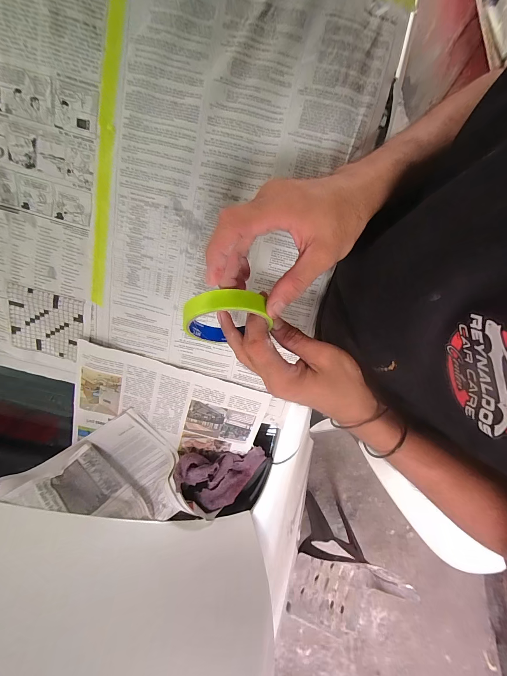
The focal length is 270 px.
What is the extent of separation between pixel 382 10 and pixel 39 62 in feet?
1.251

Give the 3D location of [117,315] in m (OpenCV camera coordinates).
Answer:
(-0.202, -0.034, 0.400)

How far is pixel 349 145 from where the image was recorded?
12.52 inches

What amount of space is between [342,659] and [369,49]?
2.405m

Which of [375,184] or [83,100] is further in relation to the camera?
[83,100]

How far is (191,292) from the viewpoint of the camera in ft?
1.249

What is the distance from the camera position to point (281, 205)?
0.646 ft

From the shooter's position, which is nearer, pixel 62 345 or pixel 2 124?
pixel 2 124

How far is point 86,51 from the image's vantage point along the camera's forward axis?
30.0 centimetres

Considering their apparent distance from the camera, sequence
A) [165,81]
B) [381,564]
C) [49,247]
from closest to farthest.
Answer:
[165,81] → [49,247] → [381,564]

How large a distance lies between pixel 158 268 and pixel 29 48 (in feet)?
0.867

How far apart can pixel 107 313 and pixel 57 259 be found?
9.3 centimetres

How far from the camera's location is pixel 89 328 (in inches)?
16.04

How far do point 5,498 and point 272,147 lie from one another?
0.628 metres

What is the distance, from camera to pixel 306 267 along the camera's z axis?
0.227 m

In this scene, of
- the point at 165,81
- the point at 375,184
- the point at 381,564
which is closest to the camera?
the point at 375,184

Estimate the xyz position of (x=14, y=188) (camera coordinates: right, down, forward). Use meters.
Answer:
(-0.305, -0.190, 0.344)

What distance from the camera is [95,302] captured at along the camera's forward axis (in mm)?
394

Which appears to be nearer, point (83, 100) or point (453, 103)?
point (453, 103)

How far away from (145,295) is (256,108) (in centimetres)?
27.2

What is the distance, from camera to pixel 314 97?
30.8cm

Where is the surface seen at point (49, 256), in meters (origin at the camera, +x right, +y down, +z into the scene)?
(-0.280, -0.112, 0.371)

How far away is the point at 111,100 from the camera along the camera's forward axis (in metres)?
0.316
